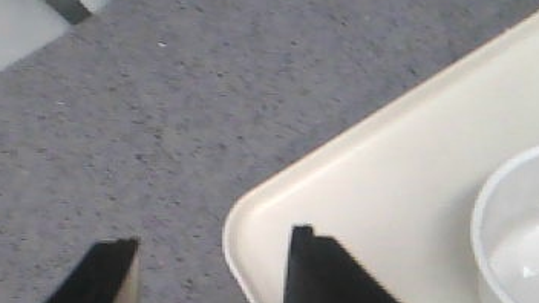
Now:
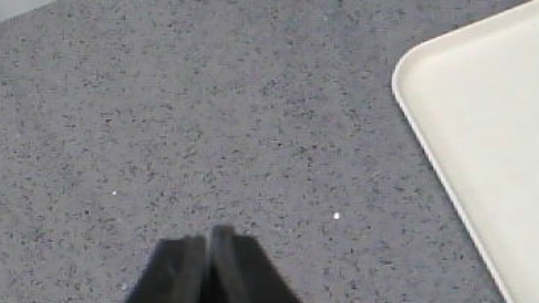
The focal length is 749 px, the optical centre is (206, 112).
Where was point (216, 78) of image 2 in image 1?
[38, 254]
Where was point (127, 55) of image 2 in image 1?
out of view
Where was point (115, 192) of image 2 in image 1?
out of view
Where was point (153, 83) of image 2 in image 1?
out of view
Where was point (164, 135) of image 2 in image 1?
out of view
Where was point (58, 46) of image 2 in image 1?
out of view
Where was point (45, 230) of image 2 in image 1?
out of view
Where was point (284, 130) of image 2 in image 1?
out of view
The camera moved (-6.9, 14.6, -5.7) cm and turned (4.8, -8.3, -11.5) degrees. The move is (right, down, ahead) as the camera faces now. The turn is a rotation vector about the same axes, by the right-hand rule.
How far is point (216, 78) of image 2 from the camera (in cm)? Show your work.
Match in image 1: (38, 254)
Lens distortion: small
Without the rotation = (38, 254) rotated by (-4.8, 8.3, 11.5) degrees = (116, 290)
Parallax in y = 290 - 78 = 212 px
Pixels from centre = 290 - 112 = 178 px
Depth = (focal length × move down - pixels from centre × move ahead) / parallax = (749 × 14.6 - 178 × (-5.7)) / 212 = (10935.4 - (-1014.6)) / 212 = 11950 / 212 = 56.4 cm
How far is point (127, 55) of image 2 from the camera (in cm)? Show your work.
Match in image 1: out of view, so can't triangulate
Estimated depth ≈ 60.5 cm
